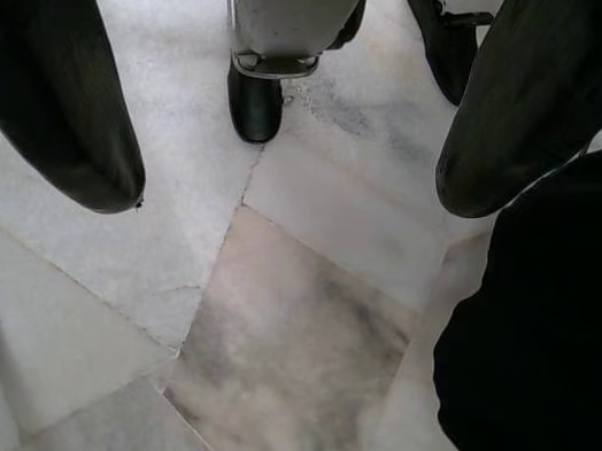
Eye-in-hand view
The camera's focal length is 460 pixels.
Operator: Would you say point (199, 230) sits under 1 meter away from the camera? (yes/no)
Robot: Yes.
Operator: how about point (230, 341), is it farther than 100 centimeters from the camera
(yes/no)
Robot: No.
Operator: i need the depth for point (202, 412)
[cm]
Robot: About 61.6 centimeters.
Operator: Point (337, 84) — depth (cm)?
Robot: It's about 62.5 centimeters away.
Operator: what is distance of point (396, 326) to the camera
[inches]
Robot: That's 25.5 inches.
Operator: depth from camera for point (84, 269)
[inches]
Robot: Roughly 23.4 inches from the viewpoint.
